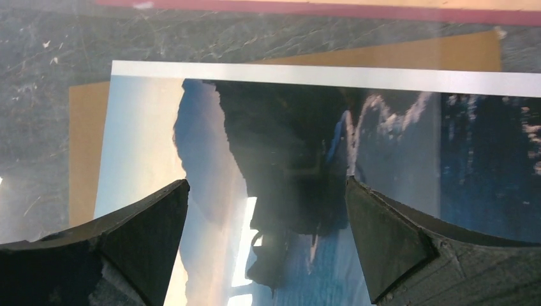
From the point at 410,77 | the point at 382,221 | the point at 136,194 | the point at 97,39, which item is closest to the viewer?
the point at 382,221

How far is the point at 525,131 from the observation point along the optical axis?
0.20 meters

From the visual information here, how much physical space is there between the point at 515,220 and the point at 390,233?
0.17 meters

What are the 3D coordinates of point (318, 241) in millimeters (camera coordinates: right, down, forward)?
(41, 72, 229)

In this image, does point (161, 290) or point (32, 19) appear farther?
point (32, 19)

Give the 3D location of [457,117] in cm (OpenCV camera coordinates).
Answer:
(14.2, -2.7, 20.6)

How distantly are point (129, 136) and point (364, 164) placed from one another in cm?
22.8

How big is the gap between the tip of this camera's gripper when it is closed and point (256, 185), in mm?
96

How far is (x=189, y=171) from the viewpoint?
0.858ft

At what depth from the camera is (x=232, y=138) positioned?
0.825 ft

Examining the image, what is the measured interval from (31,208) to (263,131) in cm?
29.5

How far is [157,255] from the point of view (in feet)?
0.35

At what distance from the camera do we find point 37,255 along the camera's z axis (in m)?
0.05

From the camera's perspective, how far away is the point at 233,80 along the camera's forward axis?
253 millimetres

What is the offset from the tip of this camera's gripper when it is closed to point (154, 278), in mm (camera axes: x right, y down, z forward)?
(-42, 31, -45)

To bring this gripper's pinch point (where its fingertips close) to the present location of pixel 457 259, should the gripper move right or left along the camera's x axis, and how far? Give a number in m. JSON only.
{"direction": "right", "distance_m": 0.043}

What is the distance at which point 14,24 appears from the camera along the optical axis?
1.103 ft

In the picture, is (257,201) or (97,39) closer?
(257,201)

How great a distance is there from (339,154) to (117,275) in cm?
18.3

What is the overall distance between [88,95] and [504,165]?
385 millimetres

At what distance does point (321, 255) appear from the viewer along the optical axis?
22.7 cm

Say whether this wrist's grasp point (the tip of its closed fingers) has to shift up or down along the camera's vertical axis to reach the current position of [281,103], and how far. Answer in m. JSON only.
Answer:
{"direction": "up", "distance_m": 0.061}

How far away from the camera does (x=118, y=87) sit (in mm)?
286

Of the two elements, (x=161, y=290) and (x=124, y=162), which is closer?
(x=161, y=290)

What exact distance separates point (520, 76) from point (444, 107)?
0.05m

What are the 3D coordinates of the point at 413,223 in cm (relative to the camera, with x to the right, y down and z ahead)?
(4.5, 2.2, 8.5)

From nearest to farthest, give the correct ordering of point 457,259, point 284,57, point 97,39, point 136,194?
point 457,259, point 284,57, point 136,194, point 97,39
